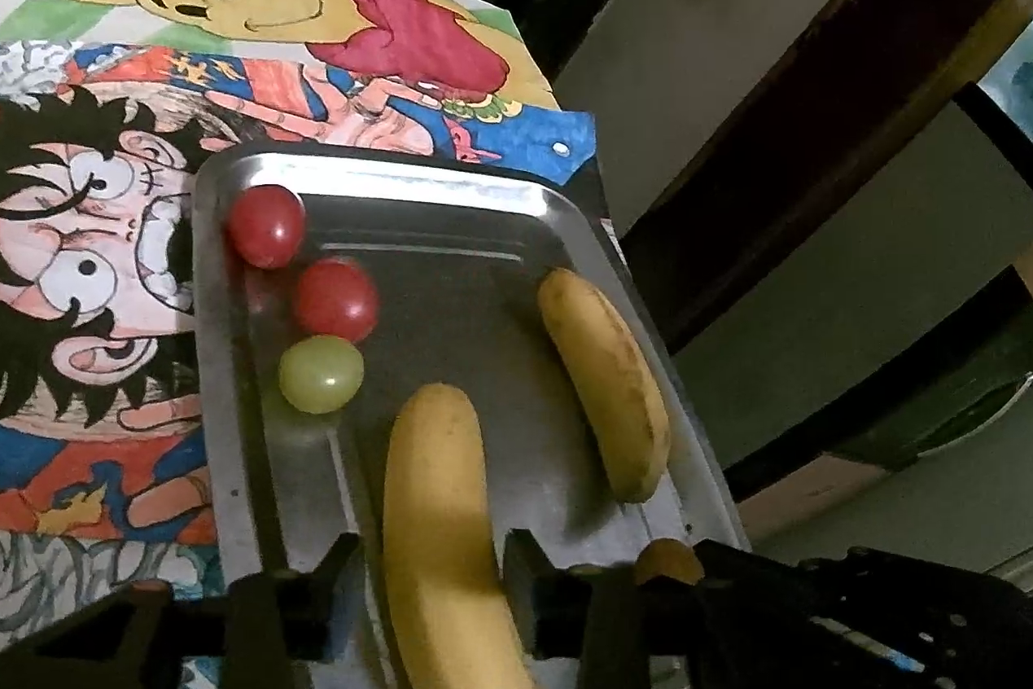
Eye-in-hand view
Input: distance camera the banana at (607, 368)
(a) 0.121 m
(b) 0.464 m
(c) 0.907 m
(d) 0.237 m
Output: (d)
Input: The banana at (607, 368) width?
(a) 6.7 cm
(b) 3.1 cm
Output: (b)
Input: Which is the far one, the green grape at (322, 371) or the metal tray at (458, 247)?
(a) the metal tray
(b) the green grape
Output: (a)
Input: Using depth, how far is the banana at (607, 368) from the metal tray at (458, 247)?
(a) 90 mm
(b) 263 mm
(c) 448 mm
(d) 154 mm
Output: (a)
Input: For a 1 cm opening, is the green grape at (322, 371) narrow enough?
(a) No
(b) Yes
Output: (a)
